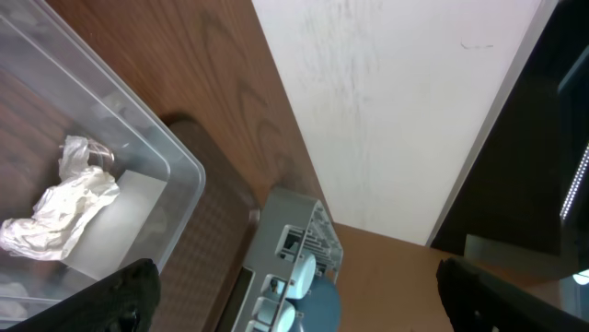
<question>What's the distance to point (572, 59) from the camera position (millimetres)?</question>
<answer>369 millimetres or so.</answer>
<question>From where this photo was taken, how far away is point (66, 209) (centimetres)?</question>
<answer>Maybe 22.6 centimetres.</answer>
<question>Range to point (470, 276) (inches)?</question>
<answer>3.1 inches.</answer>
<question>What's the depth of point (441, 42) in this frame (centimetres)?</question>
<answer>39.7 centimetres.</answer>
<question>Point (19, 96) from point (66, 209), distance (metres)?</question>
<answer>I'd say 0.086 metres.</answer>
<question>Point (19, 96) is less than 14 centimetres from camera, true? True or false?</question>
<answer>false</answer>
